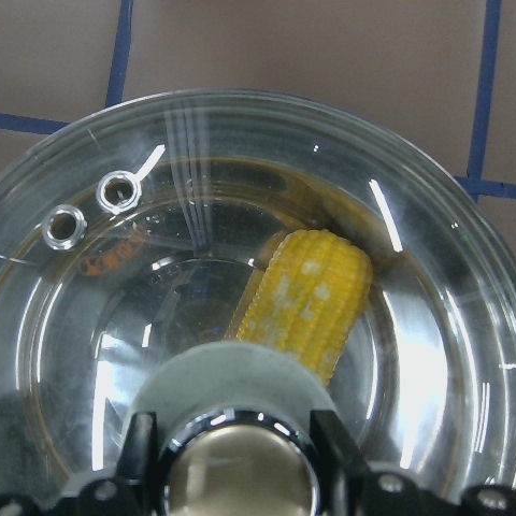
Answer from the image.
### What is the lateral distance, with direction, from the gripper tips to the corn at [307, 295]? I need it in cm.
4.0 centimeters right, approximately.

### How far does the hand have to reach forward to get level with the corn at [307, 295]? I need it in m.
Roughly 0.075 meters ahead of the tips.

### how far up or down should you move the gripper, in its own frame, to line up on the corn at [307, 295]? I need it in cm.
Move the gripper 3.2 centimeters up.

